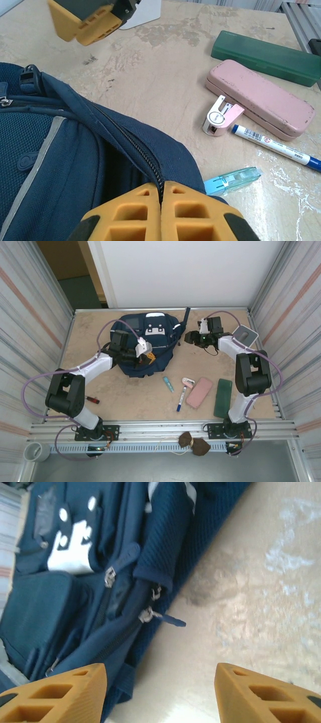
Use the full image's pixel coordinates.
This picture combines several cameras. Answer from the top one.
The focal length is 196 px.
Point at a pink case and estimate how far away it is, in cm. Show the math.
Position in the image: (261, 98)
Edges: (210, 70), (306, 128)
Size in pixels = sqrt((306 - 210)^2 + (128 - 70)^2) = 112 px
Physical size ≈ 16.1 cm
Depth = focal length * physical size / size in pixels = 196 * 16.1 / 112 = 28.2 cm
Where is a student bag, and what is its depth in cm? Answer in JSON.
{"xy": [60, 151], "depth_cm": 16.0}
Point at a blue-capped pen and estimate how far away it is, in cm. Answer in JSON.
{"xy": [273, 145], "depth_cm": 26.3}
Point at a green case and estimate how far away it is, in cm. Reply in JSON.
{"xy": [266, 50], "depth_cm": 38.2}
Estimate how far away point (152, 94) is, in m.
0.330
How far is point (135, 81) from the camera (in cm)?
34.8
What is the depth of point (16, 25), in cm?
44.6
